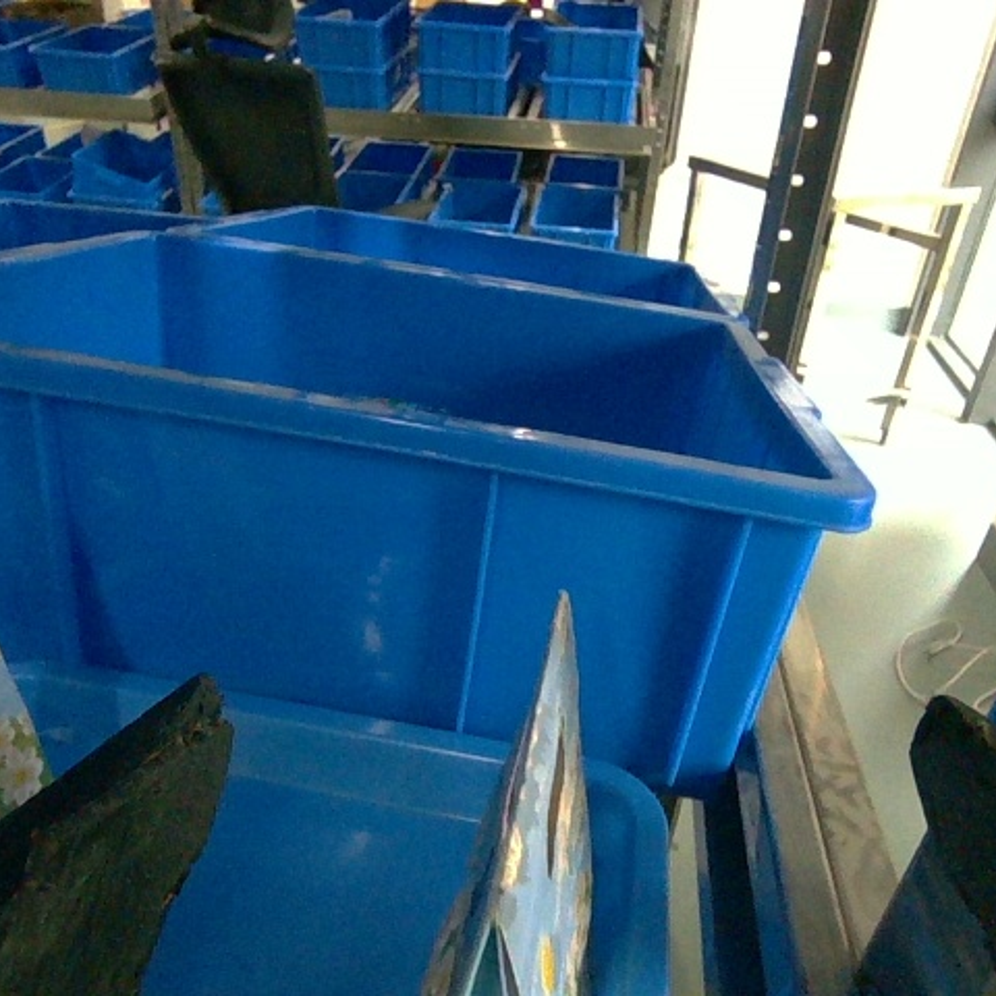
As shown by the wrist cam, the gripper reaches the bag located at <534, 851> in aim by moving down.
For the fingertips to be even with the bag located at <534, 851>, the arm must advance 4.5 cm.
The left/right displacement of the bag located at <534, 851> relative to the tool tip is 0.2 cm left.
